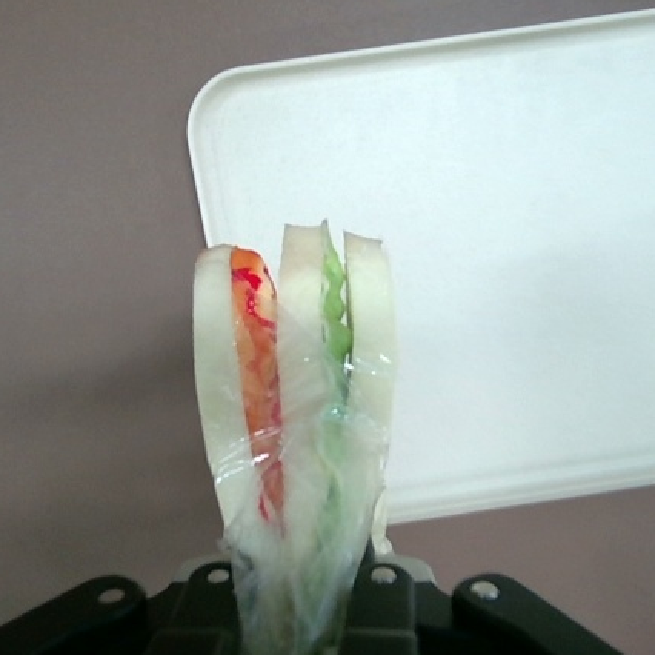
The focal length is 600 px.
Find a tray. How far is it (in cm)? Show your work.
Location: (601, 199)
Edge pixels: (512, 30), (577, 494)
Span in pixels = √((577 − 512)² + (494 − 30)²) = 469 px
Physical span ≈ 27.2 cm
Depth = focal length × physical span ÷ span in pixels = 600 × 27.2 ÷ 469 = 34.8 cm
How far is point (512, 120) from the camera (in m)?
0.325
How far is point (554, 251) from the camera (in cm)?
34.0
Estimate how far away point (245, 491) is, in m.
0.137
